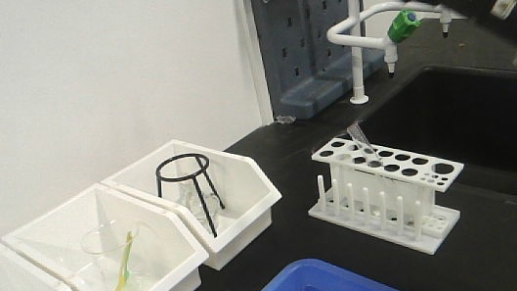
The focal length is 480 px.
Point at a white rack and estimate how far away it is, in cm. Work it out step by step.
Location: (376, 197)
Opposite edges: (374, 235), (394, 148)
Apparent size = sqrt((394 - 374)^2 + (235 - 148)^2) = 89 px
True size ≈ 13.7 cm
Depth = focal length * true size / apparent size = 480 * 13.7 / 89 = 73.9 cm
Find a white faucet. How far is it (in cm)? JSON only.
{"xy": [337, 36], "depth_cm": 95.0}
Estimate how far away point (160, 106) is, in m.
0.881
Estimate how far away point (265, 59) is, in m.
1.041
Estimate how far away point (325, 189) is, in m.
0.849
